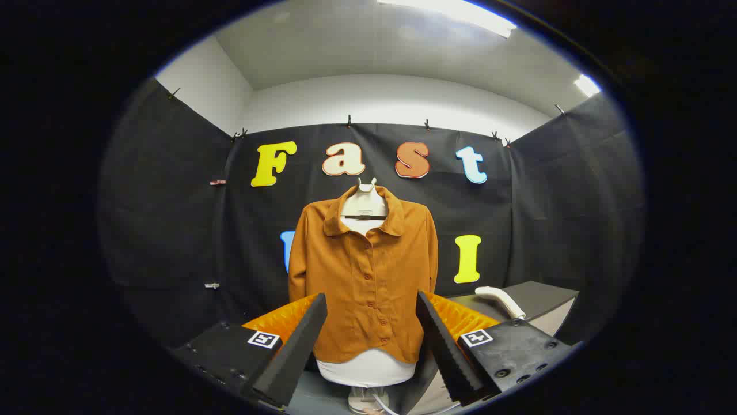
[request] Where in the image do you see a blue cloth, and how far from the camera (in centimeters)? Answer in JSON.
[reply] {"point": null, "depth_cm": null}
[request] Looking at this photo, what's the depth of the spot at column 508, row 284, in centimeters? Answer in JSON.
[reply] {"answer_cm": 88.3}
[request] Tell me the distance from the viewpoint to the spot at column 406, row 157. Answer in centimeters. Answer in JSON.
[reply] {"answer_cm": 100.3}
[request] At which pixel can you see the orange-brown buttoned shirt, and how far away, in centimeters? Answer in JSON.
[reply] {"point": [368, 276], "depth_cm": 49.3}
